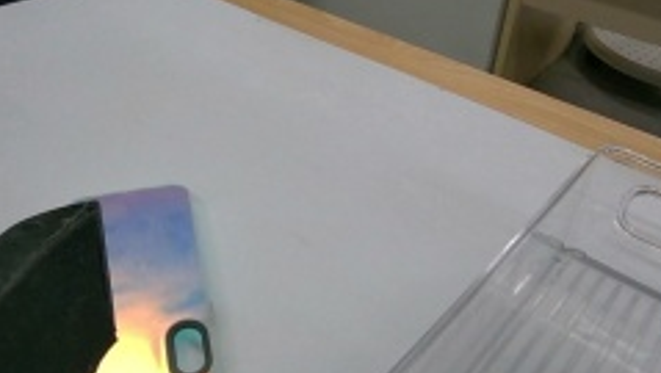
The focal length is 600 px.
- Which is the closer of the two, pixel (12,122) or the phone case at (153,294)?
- the phone case at (153,294)
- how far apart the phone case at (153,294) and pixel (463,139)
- around 25.4 centimeters
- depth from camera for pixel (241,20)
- around 59.8 centimeters
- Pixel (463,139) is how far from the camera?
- around 44.8 centimeters
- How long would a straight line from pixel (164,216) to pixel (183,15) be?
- around 32.3 centimeters
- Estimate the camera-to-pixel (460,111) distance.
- around 48.0 centimeters
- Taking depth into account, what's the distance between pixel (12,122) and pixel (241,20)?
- around 24.8 centimeters
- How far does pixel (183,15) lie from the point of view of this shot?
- around 60.3 centimeters
